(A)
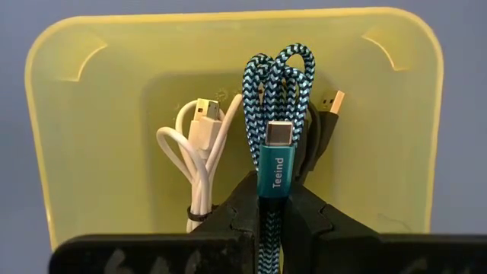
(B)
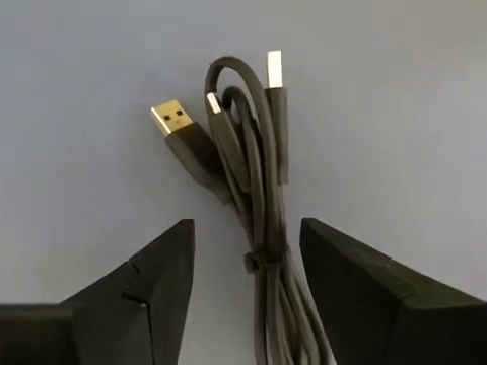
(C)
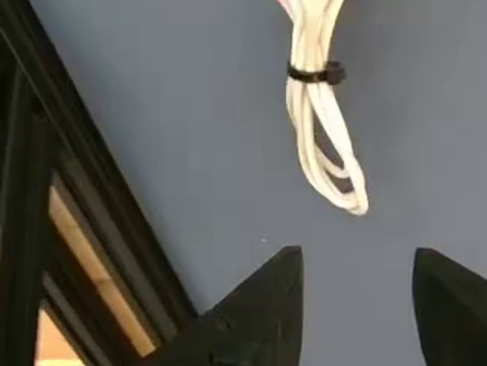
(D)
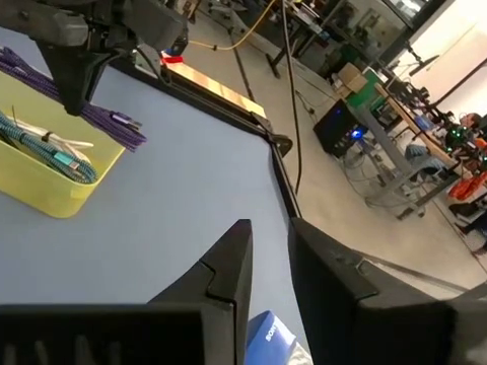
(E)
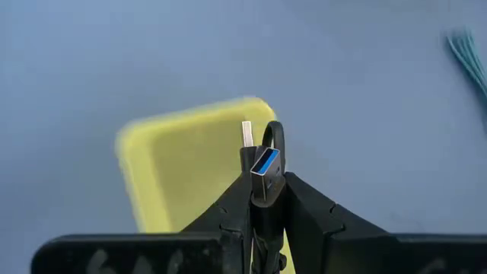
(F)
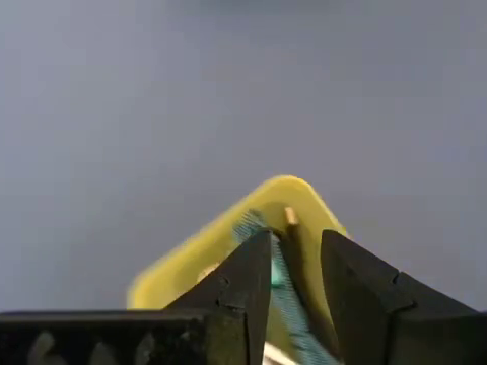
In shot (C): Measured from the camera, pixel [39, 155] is 19.0 cm away.
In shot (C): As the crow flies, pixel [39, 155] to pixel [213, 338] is 14.6 cm.
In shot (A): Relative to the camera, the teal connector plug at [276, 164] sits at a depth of 8.2 cm.
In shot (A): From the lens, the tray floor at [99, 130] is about 14.0 cm away.
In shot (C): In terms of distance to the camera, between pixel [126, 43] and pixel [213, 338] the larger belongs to pixel [126, 43].
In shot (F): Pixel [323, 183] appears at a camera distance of 27.4 cm.
